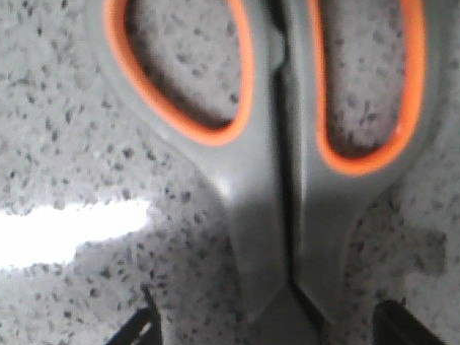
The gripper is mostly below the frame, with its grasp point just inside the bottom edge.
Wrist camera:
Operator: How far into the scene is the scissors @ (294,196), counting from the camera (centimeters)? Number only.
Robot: 12.0
